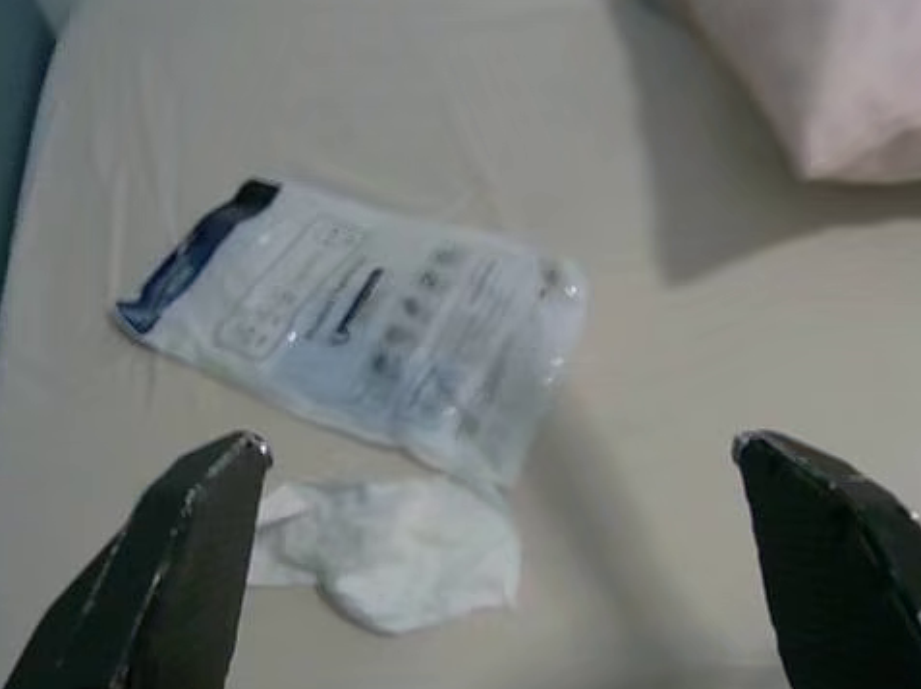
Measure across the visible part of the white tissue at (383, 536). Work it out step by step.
Physical size ≈ 9.0 cm
Edge pixels: (381, 483), (387, 633)
Size in the image = √((387 − 381)² + (633 − 483)²) = 150 px
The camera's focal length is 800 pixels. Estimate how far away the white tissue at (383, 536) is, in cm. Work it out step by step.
Distance = focal length × physical size / size in the image = 800 × 9.0 / 150 = 48.0 cm
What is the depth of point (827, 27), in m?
0.445
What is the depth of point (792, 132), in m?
0.442
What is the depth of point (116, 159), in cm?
72.0
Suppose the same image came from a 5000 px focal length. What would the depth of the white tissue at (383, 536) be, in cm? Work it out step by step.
Distance = focal length × physical size / size in the image = 5000 × 9.0 / 150 = 300.0 cm
